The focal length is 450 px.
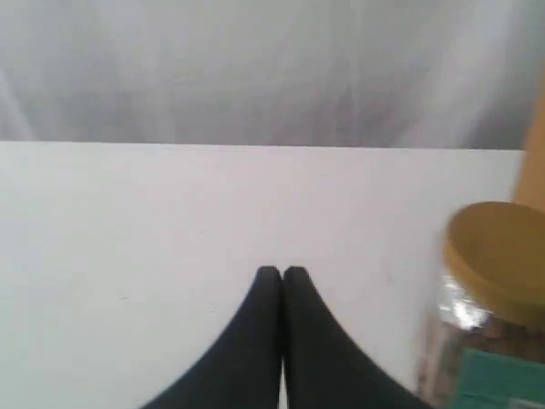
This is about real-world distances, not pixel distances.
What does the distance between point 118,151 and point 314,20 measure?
0.361 m

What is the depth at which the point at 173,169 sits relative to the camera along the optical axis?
65.4cm

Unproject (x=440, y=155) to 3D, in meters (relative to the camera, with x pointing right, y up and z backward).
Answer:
(0.256, 0.075, -0.684)

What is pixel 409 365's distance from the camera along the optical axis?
0.397m

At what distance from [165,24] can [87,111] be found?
0.224 metres

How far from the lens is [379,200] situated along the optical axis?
23.22 inches

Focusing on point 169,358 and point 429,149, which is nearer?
point 169,358

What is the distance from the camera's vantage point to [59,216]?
0.566 metres

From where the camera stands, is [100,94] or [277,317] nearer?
[277,317]

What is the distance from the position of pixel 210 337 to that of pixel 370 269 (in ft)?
0.603

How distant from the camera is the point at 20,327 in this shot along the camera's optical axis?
1.412 ft

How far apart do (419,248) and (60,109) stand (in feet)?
2.142

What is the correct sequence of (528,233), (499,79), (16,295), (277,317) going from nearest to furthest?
(277,317) → (528,233) → (16,295) → (499,79)

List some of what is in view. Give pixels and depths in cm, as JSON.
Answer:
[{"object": "tan-lidded nut jar", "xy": [506, 310], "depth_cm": 25.1}]

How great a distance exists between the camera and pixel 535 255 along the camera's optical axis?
0.885 feet

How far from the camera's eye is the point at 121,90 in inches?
30.52

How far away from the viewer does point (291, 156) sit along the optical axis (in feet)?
2.243

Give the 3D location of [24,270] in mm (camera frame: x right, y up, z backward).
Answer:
(-264, -69, -490)
